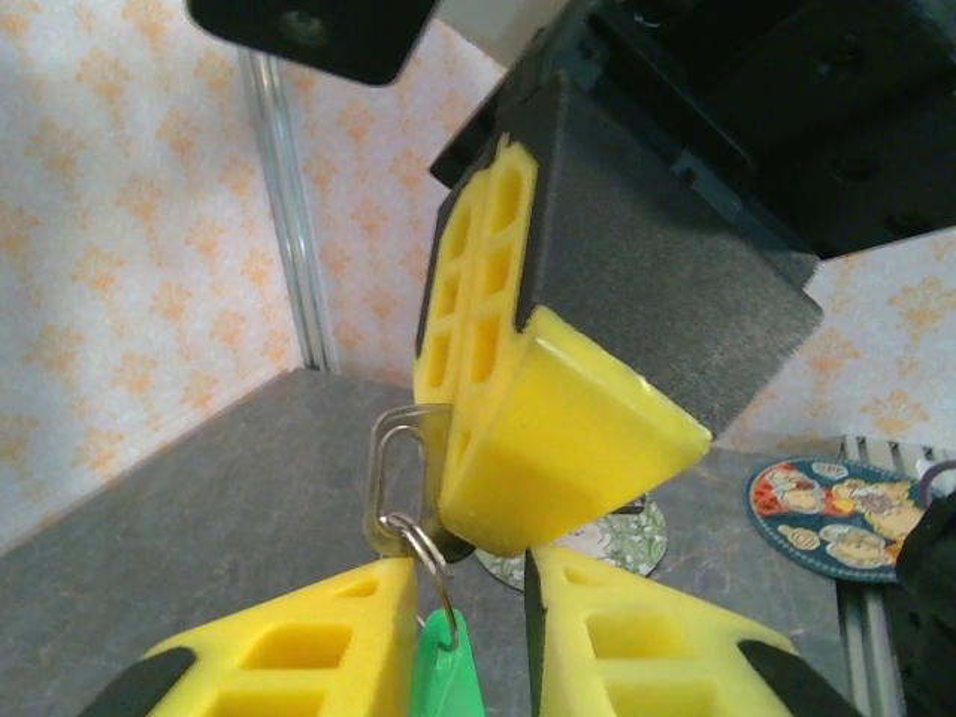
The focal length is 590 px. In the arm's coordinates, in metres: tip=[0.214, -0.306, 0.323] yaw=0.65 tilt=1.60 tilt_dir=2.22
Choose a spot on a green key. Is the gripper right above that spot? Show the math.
Green key: pixel (433, 668)
Spot straight below the gripper: (478, 577)
Gap right in the picture ≈ -0.007 m
Gap up in the picture ≈ -0.008 m
Picture right, in the arm's axes = (cos(yaw), sin(yaw)) = (cos(0.65), sin(0.65)) = (0.796, 0.605)
Picture up, in the arm's axes = (-sin(yaw), cos(yaw)) = (-0.605, 0.796)
Move = gap right · picture right + gap up · picture up = -0.007 · (0.796, 0.605) + (-0.008) · (-0.605, 0.796) = (-0.001, -0.011) m
Goal = tip + move = (0.214, -0.306) + (-0.001, -0.011) = (0.213, -0.317) m
Distance to move = √((-0.001)² + (-0.011)²) = 0.011 m
Lined up (within 0.02 m)? 0.011 < 0.02, so yes
